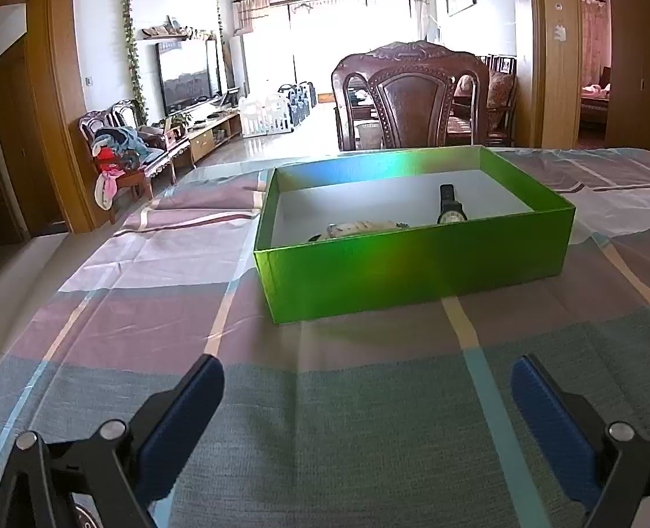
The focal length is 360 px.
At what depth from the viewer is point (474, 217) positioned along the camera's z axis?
0.40 metres

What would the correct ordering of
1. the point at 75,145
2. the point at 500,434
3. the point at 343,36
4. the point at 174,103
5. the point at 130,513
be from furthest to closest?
the point at 343,36
the point at 174,103
the point at 75,145
the point at 500,434
the point at 130,513

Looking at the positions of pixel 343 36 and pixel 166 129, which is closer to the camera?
pixel 166 129

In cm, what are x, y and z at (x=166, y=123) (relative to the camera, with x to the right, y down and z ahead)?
(-169.4, -144.1, 325.9)

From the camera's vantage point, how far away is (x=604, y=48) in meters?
3.74

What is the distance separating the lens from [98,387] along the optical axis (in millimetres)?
253

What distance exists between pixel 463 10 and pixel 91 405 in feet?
14.86

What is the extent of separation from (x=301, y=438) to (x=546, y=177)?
54.6 cm

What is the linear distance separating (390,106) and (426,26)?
16.606 feet

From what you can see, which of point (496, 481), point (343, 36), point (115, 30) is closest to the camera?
point (496, 481)

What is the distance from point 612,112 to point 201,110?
4.76 m

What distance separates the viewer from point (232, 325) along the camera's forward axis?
0.30 m

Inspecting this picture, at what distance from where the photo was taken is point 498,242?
26.4cm

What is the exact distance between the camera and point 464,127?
2.33m

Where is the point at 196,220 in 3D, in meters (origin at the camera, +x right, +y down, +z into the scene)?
(-0.196, -0.064, 0.510)

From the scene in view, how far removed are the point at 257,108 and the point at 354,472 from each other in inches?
201.89

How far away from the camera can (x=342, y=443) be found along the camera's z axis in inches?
7.80

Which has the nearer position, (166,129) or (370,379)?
(370,379)

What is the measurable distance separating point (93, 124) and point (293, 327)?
325.1cm

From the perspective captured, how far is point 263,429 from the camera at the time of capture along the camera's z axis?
21.3 cm

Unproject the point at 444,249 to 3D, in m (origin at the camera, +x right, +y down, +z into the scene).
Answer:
(0.092, -0.011, 0.265)

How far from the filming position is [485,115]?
34.58 inches

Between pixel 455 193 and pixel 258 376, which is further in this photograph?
pixel 455 193
